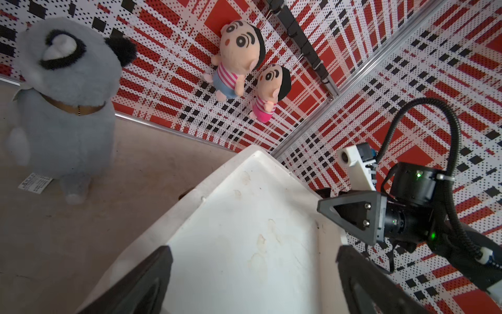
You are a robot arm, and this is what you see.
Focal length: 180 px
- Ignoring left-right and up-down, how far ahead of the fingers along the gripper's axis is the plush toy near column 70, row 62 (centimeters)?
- 18.7 cm
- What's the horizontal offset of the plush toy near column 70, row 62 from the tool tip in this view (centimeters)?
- Left 23.2 cm
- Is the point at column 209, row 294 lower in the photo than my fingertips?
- Yes
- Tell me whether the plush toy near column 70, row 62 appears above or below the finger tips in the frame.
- Above
